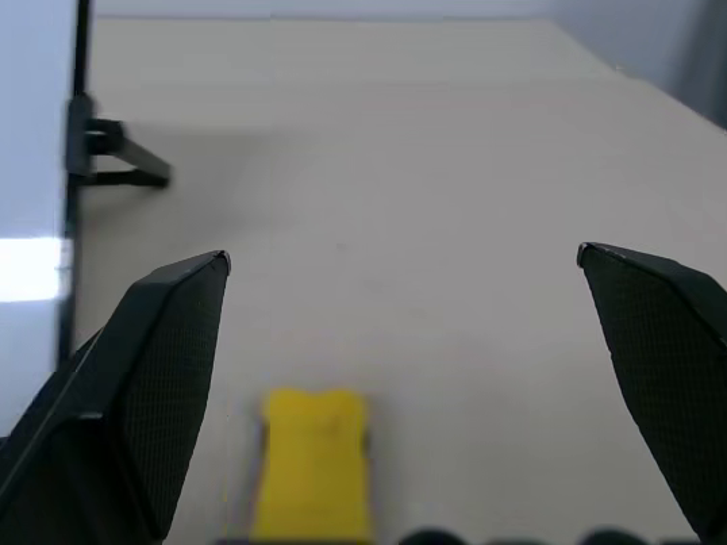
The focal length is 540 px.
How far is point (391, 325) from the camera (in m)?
0.226
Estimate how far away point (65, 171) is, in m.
0.195
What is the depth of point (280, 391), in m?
0.189
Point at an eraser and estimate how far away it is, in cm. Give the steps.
Pixel: (312, 464)
Opposite edges: (263, 464), (367, 467)
Apparent span = sqrt((367 - 263)^2 + (467 - 464)^2) = 104 px
Actual span: about 3.2 cm
Distance from the camera = focal length * actual span / apparent span = 540 * 3.2 / 104 = 16.6 cm
